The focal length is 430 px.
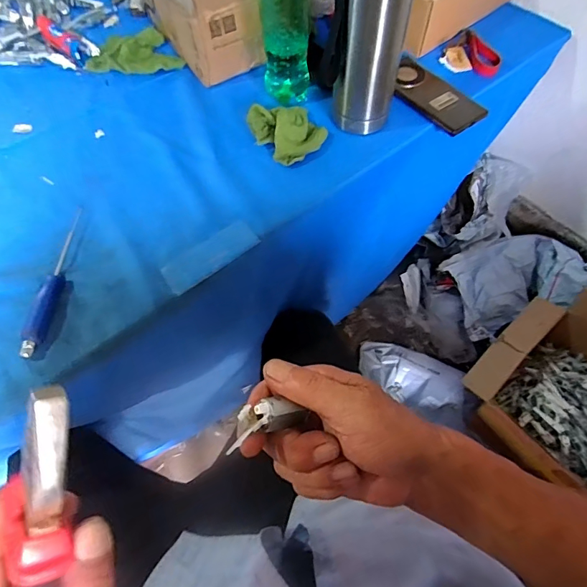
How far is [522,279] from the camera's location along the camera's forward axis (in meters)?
0.940

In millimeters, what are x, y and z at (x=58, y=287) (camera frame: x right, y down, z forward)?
(-253, -7, 463)

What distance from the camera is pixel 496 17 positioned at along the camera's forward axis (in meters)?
0.689

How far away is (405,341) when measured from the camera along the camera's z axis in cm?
107.8

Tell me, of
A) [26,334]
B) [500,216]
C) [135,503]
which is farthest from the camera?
[500,216]

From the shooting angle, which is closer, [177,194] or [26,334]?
[26,334]

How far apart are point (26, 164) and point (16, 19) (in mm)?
313

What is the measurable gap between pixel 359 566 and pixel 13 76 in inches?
31.10

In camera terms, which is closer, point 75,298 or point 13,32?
point 75,298

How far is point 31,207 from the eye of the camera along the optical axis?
0.531 meters

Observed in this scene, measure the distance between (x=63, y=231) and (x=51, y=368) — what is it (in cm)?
17.0

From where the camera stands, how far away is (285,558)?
37.3 cm

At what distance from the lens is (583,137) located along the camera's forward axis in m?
0.784

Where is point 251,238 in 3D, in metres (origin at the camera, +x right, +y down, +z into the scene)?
(-0.049, -0.064, 0.498)

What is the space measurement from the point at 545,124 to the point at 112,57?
77.2cm

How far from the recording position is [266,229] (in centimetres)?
50.2

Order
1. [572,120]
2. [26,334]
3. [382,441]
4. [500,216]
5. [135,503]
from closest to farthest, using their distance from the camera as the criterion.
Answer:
[382,441], [26,334], [135,503], [572,120], [500,216]

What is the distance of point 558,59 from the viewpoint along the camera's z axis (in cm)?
74.6

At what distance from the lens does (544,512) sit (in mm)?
276

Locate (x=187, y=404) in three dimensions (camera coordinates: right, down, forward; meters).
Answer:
(-0.169, 0.177, 0.688)

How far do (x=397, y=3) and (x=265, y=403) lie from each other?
444mm

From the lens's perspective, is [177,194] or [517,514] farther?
[177,194]

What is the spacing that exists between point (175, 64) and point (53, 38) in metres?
0.197
